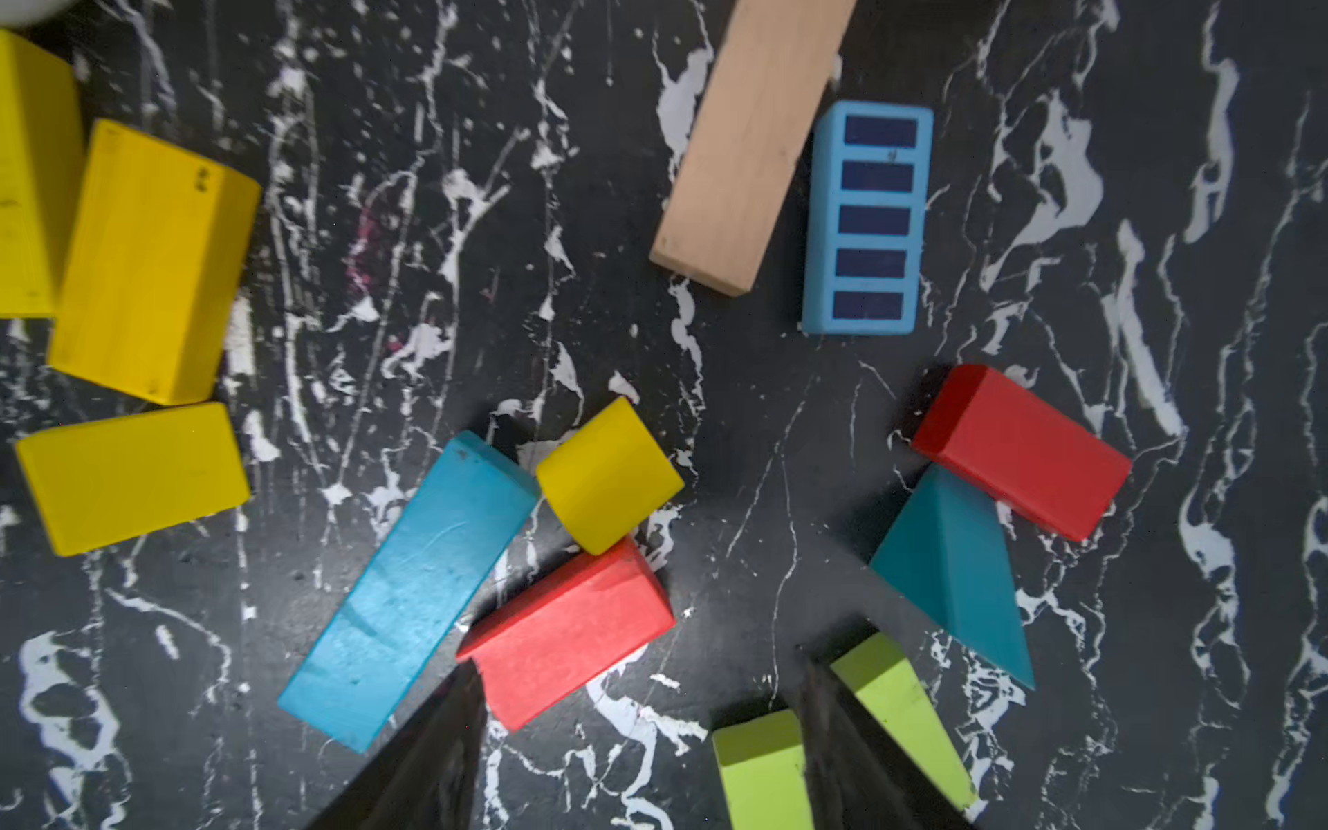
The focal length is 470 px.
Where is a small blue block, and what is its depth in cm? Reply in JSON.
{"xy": [467, 511], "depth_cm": 13.0}
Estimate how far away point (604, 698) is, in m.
0.159
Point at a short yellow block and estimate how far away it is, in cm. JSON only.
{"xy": [163, 226], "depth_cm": 11.5}
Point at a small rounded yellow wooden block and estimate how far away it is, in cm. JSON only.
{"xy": [606, 476], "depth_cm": 12.1}
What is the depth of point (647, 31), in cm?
13.2
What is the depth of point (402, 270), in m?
0.135
